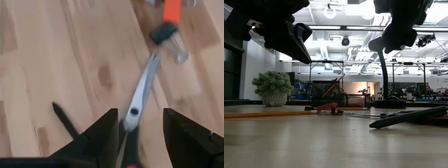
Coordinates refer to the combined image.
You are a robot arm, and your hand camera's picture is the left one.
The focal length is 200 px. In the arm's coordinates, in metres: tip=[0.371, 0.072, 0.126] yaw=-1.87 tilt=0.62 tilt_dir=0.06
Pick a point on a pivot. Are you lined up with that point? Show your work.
Pivot: pixel (132, 113)
Where the gripper would land if it went straight down: (160, 120)
Error right in the image ≈ -0.034 m
Error up in the image ≈ 0.008 m
Image right, in the arm's axes = (cos(yaw), sin(yaw)) = (cos(-1.87), sin(-1.87)) = (-0.295, -0.956)
Image up, in the arm's axes = (-sin(yaw), cos(yaw)) = (0.956, -0.295)
Move = error right × image right + error up × image up = -0.034 × (-0.295, -0.956) + 0.008 × (0.956, -0.295) = (0.018, 0.030) m
Goal = tip + move = (0.371, 0.072) + (0.018, 0.030) = (0.389, 0.102) m
Distance to move = √(0.018² + 0.030²) = 0.035 m
Lined up (within 0.02 m)? 0.035 ≥ 0.02, so no
